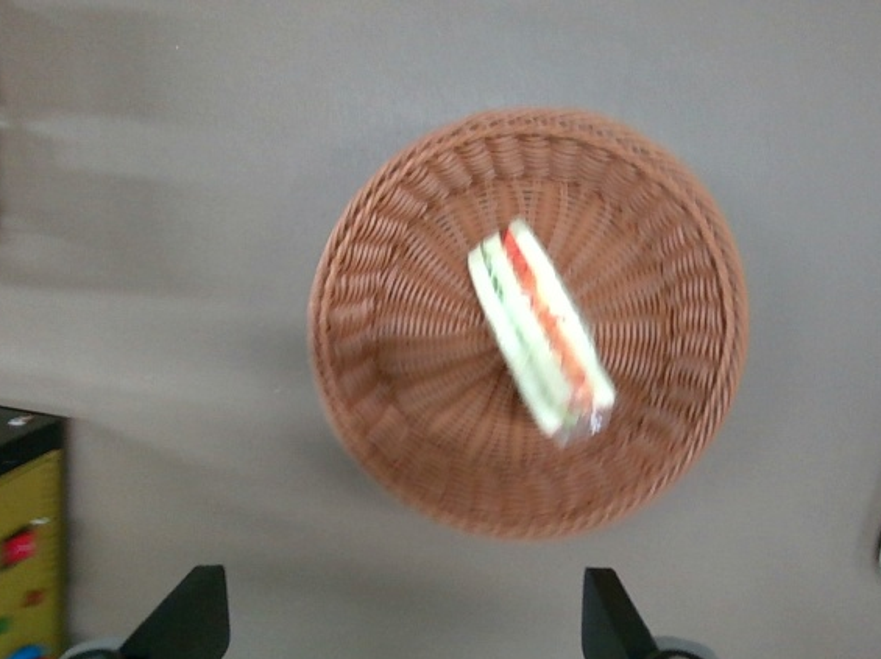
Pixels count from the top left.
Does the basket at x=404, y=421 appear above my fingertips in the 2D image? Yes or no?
yes

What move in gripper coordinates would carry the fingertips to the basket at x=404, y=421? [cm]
left: 2.5 cm; down: 2.8 cm; forward: 30.3 cm

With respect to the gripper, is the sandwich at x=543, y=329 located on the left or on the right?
right

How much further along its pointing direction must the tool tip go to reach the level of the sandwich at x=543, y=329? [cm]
21.3 cm

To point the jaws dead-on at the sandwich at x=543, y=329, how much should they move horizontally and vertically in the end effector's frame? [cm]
right: 6.7 cm; up: 5.0 cm

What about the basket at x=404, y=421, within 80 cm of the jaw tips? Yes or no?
yes

